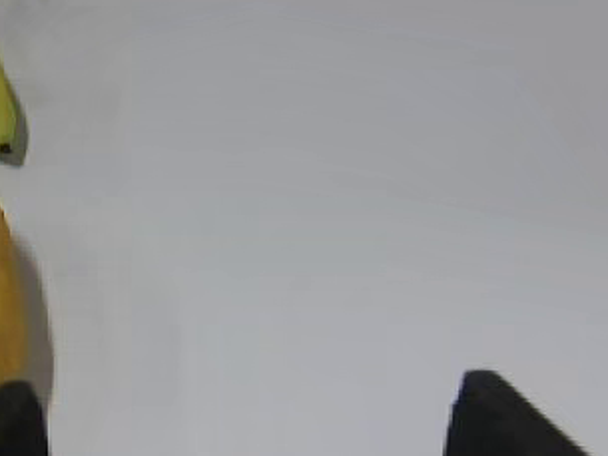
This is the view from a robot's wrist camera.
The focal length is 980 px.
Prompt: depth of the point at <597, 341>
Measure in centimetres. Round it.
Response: 39 centimetres.

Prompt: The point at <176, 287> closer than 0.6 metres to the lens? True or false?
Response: True.

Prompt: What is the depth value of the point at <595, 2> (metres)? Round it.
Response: 0.52 metres.

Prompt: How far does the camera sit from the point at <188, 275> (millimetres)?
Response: 400 millimetres.

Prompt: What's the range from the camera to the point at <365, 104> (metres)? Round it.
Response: 0.47 metres.

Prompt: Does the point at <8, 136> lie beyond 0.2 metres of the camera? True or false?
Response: True.

